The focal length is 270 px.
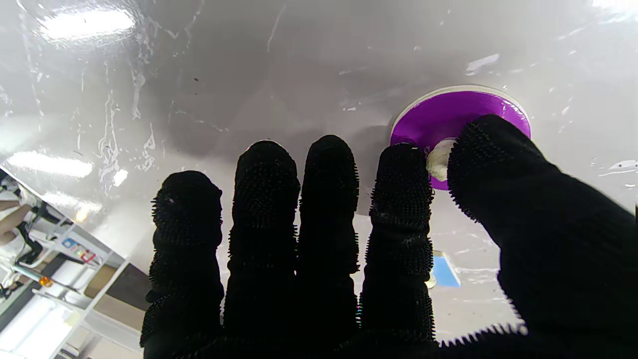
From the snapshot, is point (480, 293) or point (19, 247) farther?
point (19, 247)

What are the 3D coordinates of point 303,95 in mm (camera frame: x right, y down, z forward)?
(-4, -31, 99)

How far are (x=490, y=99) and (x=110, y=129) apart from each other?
0.184 metres

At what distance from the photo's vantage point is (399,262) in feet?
0.312

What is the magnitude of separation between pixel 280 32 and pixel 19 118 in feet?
0.684

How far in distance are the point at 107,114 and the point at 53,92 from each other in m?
0.033

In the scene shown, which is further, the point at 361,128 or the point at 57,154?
the point at 57,154

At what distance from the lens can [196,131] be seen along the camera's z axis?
0.132 m

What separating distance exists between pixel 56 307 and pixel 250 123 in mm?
5562

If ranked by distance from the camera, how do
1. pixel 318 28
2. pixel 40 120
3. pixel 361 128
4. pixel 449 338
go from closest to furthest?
pixel 318 28 < pixel 361 128 < pixel 40 120 < pixel 449 338

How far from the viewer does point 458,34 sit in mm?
71

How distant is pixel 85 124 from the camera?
6.22 inches

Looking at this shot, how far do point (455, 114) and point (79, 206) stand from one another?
1.140ft

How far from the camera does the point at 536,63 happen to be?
7.0cm

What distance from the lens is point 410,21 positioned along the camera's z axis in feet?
0.236

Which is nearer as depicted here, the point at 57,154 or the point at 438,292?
the point at 438,292

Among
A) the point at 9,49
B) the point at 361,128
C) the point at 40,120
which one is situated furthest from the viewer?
the point at 40,120

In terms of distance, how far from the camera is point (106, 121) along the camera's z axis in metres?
0.150

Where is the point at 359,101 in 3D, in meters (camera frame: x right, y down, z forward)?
(0.015, -0.028, 0.094)

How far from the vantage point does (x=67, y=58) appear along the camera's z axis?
0.400 ft

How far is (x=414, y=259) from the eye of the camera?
0.312ft

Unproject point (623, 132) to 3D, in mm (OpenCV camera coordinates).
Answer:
(87, -14, 75)

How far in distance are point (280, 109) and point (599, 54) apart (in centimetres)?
9.3
